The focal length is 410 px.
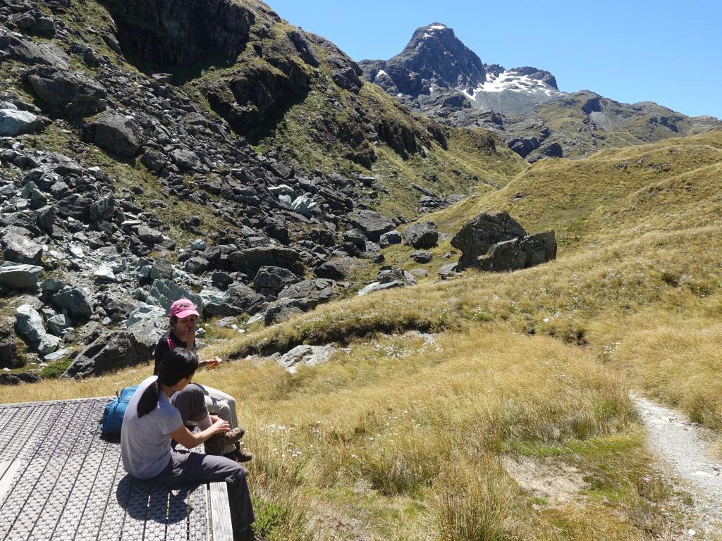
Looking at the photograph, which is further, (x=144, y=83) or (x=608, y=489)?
(x=144, y=83)

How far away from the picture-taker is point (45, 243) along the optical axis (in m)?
28.4

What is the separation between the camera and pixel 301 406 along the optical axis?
37.3 feet

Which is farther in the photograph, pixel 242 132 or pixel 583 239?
pixel 242 132

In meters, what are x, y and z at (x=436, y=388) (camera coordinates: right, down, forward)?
(1.94, 3.06, 10.59)

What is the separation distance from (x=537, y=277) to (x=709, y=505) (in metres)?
17.1

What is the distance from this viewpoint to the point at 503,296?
19.9 meters

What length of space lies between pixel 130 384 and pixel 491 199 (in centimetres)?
5546

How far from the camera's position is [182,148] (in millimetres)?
50938

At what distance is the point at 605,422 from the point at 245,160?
59.6 metres

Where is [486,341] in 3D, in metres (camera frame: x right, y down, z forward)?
(4.67, 2.65, 15.16)

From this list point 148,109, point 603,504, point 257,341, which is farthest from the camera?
point 148,109

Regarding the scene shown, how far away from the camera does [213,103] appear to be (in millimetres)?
70125

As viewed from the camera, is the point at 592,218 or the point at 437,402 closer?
the point at 437,402

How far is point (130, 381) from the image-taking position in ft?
53.8

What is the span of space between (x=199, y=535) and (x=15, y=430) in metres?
3.96

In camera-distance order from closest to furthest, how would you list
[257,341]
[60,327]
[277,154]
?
[257,341] < [60,327] < [277,154]

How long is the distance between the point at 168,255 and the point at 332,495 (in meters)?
33.4

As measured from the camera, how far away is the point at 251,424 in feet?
27.9

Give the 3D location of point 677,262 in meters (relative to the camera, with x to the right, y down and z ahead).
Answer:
(14.52, -0.37, 18.73)

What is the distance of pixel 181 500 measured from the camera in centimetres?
440

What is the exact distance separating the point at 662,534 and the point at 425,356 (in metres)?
10.3

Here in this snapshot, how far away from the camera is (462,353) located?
14.9 m
